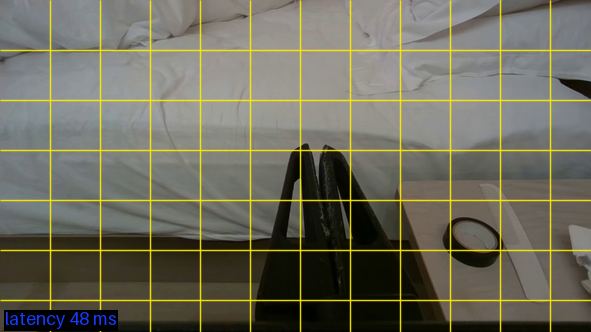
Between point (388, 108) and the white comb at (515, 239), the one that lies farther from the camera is point (388, 108).
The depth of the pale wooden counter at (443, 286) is 11.8 inches.
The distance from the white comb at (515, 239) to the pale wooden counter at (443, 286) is 4.7 inches.
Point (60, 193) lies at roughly 20.4 inches from the camera.
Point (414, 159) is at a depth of 17.5 inches.
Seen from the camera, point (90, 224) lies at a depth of 21.9 inches.
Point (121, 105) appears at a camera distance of 18.7 inches.
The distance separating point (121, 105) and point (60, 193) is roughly 7.9 inches.
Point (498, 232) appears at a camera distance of 13.8 inches.
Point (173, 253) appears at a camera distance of 29.3 inches.
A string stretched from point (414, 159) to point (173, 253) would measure 24.1 inches.
